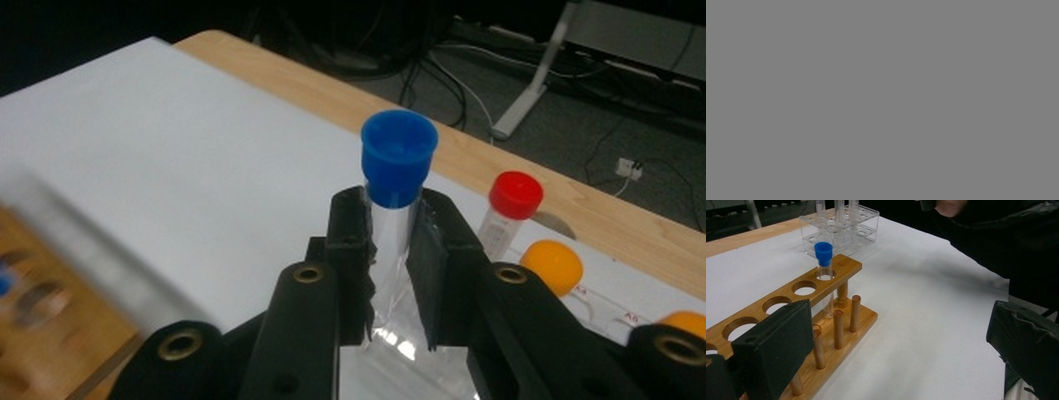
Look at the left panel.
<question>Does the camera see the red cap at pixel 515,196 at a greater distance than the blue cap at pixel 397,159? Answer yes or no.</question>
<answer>yes</answer>
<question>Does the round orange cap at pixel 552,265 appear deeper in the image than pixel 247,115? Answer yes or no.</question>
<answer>no</answer>
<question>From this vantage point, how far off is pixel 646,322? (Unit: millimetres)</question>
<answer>I'd say 250mm.</answer>
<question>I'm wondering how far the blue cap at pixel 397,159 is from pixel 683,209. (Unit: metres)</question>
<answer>I'd say 1.512m.</answer>
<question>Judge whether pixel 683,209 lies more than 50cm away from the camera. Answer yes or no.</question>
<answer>yes</answer>
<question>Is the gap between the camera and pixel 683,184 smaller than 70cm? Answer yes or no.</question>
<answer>no</answer>
